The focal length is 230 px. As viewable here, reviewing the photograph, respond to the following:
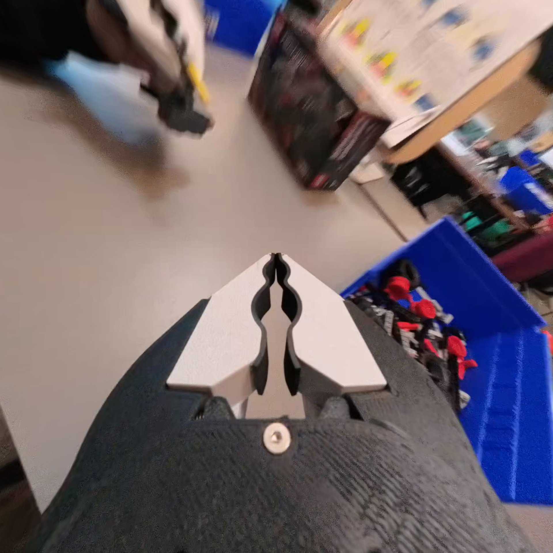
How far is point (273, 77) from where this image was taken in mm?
419

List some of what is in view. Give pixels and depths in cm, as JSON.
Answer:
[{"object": "dark Lego box", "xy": [314, 119], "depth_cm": 36.7}, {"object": "yellow axle", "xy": [197, 79], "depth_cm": 19.1}]

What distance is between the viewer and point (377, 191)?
56.2 cm

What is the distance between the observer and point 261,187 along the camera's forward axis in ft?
1.185

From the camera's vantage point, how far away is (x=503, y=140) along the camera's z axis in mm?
1296

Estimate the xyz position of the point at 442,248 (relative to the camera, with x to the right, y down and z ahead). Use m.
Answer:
(0.279, -0.047, 0.390)

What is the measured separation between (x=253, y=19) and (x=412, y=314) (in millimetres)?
705

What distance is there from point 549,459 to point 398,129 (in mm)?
464

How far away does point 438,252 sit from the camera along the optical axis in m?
0.397

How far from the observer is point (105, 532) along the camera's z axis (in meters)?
0.038

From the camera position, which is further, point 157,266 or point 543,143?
point 543,143

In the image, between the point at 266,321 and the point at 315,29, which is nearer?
the point at 266,321

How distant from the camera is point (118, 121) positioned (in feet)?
0.950

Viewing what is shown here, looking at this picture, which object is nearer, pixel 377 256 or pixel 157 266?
pixel 157 266

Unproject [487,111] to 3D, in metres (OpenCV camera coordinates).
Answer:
(1.172, -0.916, 1.291)

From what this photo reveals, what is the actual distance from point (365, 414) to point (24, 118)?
1.250 feet

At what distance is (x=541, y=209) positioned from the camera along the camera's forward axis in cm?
123.6

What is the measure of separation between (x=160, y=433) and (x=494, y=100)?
1962 millimetres
